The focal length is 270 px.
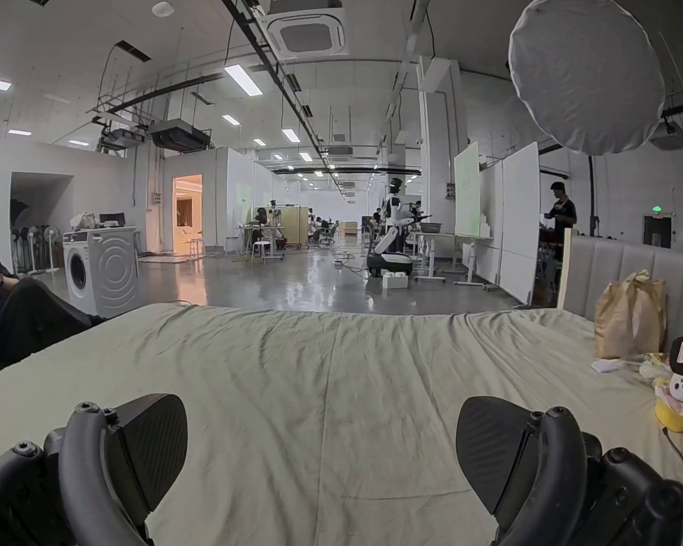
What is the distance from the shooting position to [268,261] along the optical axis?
5496 mm

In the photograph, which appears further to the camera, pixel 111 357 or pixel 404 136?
pixel 404 136

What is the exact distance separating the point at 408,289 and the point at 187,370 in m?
3.141

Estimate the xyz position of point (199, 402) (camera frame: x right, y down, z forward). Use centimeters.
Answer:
(-27.9, 26.1, 44.5)

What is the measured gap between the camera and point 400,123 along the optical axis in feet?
20.956

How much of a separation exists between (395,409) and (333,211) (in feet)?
23.182

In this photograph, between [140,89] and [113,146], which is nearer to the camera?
[140,89]

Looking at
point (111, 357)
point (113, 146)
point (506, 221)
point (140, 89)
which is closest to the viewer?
point (111, 357)

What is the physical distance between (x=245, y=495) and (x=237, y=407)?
0.206 metres

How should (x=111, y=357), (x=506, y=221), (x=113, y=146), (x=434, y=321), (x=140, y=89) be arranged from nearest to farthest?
(x=111, y=357) → (x=434, y=321) → (x=506, y=221) → (x=140, y=89) → (x=113, y=146)

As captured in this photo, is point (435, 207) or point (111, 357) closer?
point (111, 357)

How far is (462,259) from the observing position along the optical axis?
4984 mm

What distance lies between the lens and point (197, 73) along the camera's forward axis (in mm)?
3920

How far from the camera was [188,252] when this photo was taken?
20.750 feet

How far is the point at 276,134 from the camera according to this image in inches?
276.12

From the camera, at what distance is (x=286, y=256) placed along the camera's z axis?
605.9cm

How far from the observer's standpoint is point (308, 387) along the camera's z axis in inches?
21.41

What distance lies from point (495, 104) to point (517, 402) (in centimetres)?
757.8

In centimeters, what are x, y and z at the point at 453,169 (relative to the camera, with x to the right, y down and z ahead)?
(252.0, -229.6, 541.5)

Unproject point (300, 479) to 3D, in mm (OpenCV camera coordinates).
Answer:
(-52, 292, 302)

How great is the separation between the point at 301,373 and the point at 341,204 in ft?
22.843

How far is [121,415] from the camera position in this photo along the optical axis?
57 mm

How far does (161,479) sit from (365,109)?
786.2 centimetres
